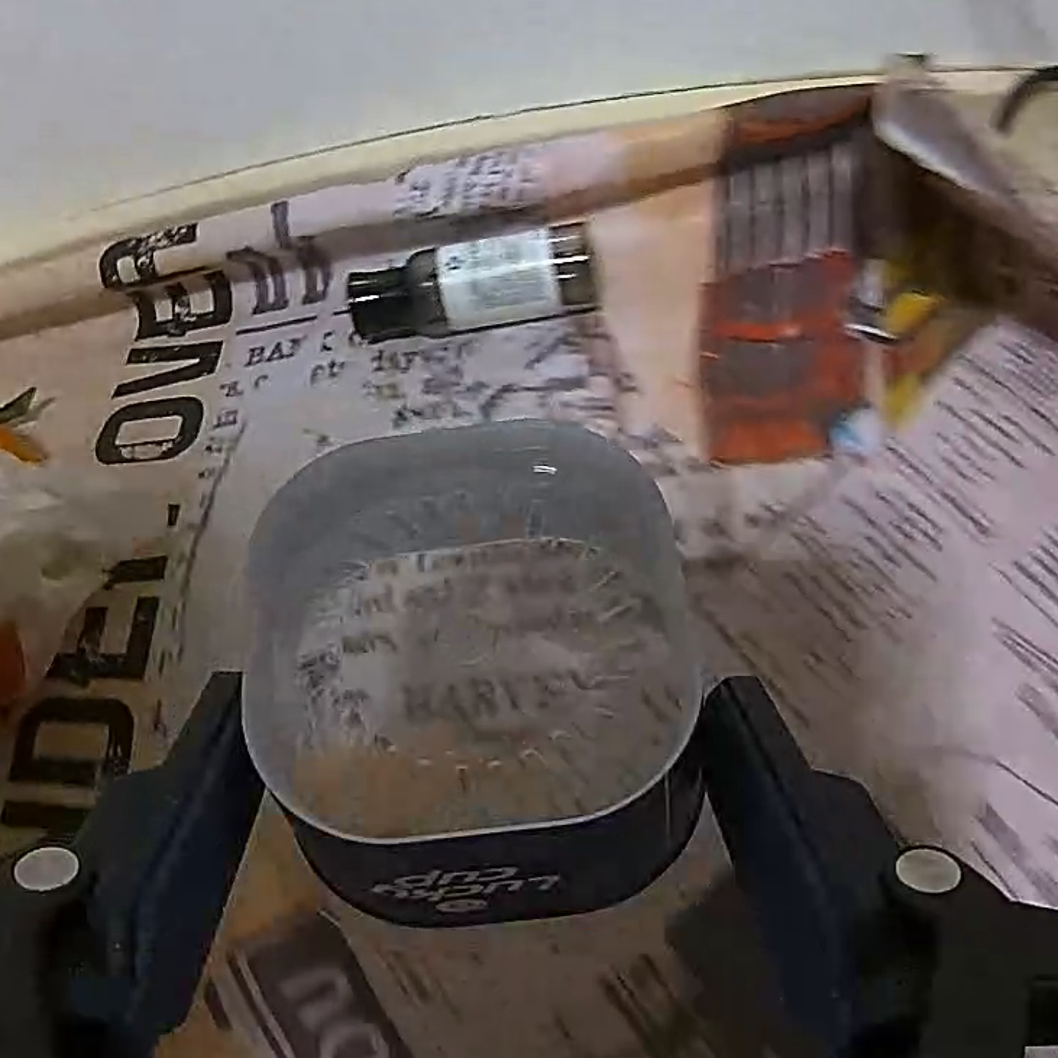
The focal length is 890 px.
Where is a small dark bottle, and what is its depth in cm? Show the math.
Position in the image: (539, 272)
Opposite edges: (351, 309), (594, 262)
Span in the image = √((594 − 351)² + (309 − 262)²) = 248 px
Real span ≈ 7.6 cm
Distance = focal length × real span / span in the image = 890 × 7.6 / 248 = 27.3 cm
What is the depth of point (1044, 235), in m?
0.202
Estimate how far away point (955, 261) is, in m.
0.249
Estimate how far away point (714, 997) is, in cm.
15.1
